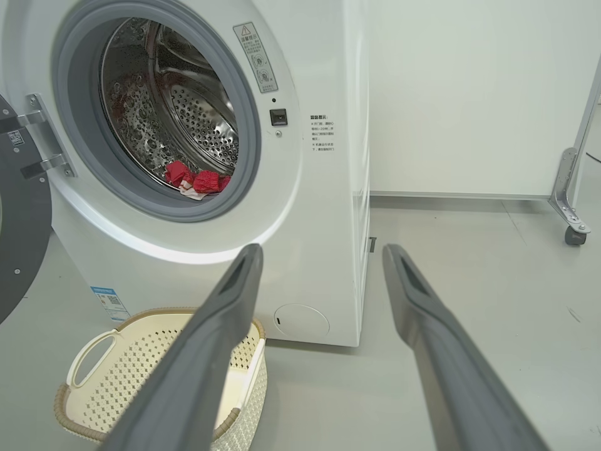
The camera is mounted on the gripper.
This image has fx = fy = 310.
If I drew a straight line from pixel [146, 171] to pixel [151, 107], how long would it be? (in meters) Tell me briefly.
Pixel [151, 107] lies at a distance from pixel [146, 171] of about 0.251 m.
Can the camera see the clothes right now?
Yes
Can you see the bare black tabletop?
No
